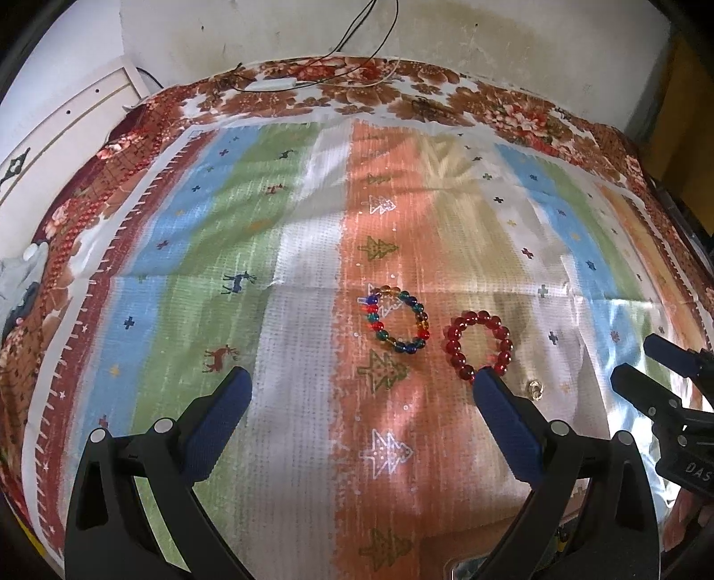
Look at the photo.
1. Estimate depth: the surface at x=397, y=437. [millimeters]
Depth: 191 mm.
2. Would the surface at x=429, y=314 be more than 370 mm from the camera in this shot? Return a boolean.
False
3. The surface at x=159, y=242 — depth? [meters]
I'd say 0.281 m.
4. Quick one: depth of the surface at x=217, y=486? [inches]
The camera is 5.9 in from the surface at x=217, y=486.
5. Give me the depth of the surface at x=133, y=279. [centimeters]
Roughly 24.9 cm.
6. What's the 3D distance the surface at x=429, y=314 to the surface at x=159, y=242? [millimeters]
Around 340 mm, point to point.
